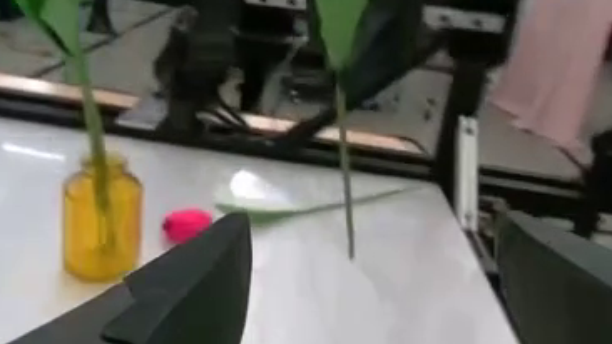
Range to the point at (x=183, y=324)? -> 2.8 inches.
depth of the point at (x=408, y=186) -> 28.9 inches.
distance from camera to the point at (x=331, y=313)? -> 18.2 inches.
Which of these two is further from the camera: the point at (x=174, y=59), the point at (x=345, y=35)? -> The point at (x=174, y=59).
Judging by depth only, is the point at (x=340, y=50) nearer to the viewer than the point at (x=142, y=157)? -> Yes.
